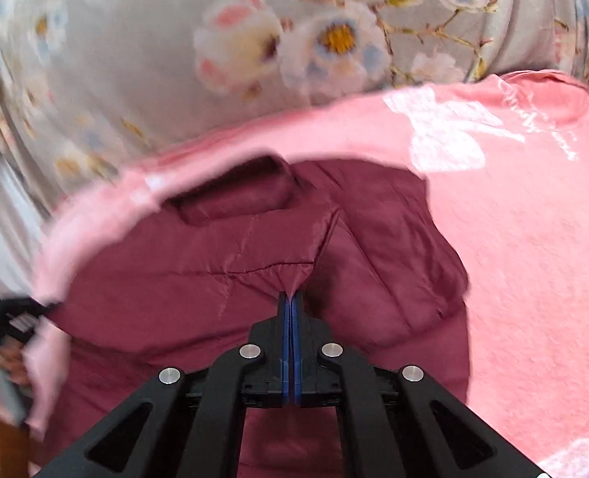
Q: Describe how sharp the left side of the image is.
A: The left side of the image looks blurry.
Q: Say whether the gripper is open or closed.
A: The gripper is closed, with its fingertips together.
Q: Order pixel (179, 176) and the floral-sheeted bed at (164, 61) by distance to the camera: which is closest?
A: Measured from the camera, the closer of pixel (179, 176) and the floral-sheeted bed at (164, 61) is the floral-sheeted bed at (164, 61).
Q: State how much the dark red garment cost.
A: Can't tell from the photo.
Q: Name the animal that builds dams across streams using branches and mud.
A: The beaver.
